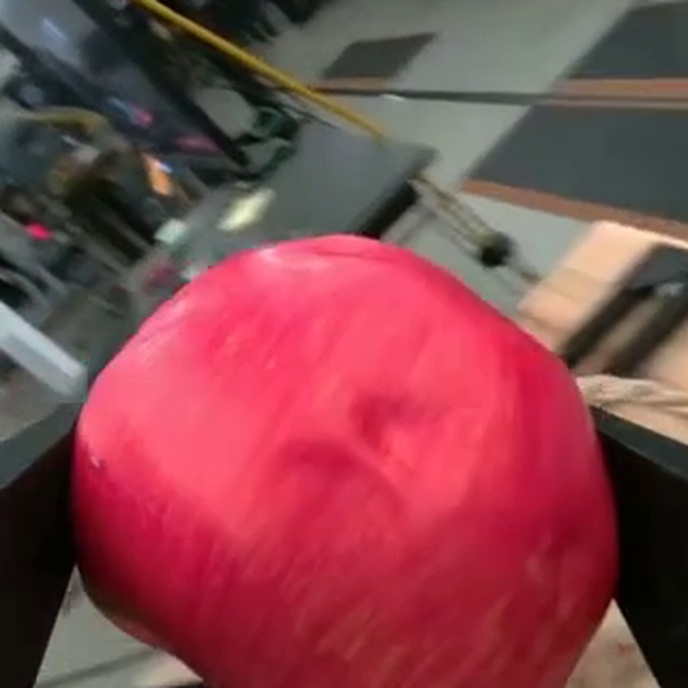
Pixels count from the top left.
Current distance from fingertips to the red apple? No need to be exact. Reply in plain English.
Answer:
Looks like 0.03 meters.
